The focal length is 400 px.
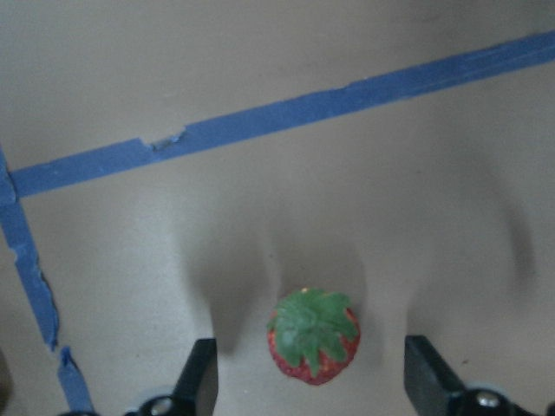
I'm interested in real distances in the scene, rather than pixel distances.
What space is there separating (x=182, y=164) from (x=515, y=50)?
12.1 centimetres

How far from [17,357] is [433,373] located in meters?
0.152

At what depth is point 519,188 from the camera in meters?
0.144

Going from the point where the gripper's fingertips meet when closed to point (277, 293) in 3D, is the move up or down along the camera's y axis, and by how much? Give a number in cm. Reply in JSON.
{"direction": "up", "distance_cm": 2.6}

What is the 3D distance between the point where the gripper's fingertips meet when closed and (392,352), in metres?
0.032

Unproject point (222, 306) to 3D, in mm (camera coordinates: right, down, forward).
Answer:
(-21, 37, 152)

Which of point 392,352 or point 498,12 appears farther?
point 392,352

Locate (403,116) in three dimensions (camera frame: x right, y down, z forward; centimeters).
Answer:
(4.3, -3.2, 14.0)

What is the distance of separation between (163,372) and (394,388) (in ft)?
0.297

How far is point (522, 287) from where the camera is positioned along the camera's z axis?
0.150m

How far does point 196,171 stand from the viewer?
0.469ft

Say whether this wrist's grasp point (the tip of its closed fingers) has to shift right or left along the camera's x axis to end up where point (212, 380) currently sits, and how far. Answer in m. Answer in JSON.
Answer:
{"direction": "left", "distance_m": 0.036}

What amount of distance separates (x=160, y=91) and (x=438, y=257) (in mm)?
116

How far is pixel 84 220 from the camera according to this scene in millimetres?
146

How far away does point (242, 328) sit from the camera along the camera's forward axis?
6.05 inches

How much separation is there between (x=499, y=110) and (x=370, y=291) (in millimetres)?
78

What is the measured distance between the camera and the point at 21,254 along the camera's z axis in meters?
0.148

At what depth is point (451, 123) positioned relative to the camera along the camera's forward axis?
0.140 metres

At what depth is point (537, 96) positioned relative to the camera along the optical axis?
138 millimetres

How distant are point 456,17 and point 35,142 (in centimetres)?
15.0

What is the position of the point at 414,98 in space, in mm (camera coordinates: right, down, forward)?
(47, -38, 139)

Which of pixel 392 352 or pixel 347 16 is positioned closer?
pixel 347 16

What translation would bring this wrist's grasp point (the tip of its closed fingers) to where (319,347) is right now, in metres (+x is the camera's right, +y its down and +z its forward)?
(0.001, -0.014, -0.034)

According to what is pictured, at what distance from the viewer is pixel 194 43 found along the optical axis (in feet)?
0.444
